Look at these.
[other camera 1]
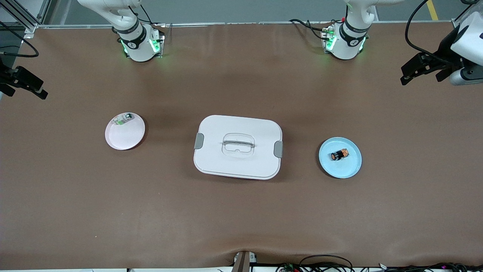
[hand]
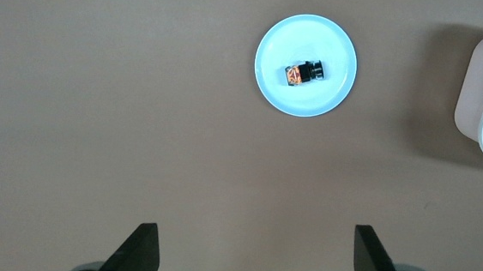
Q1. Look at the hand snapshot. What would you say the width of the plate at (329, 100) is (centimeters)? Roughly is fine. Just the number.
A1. 19

